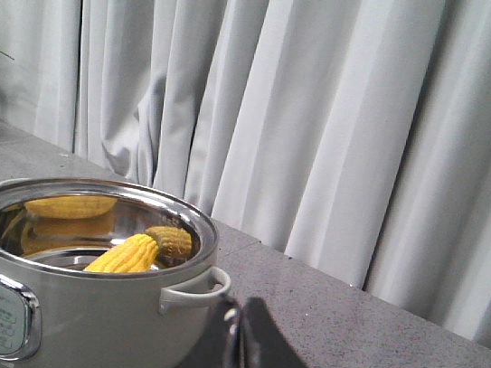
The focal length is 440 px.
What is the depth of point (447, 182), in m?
0.644
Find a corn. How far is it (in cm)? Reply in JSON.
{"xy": [63, 207], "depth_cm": 52.2}
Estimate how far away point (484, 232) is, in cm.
64.8
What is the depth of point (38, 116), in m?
1.172
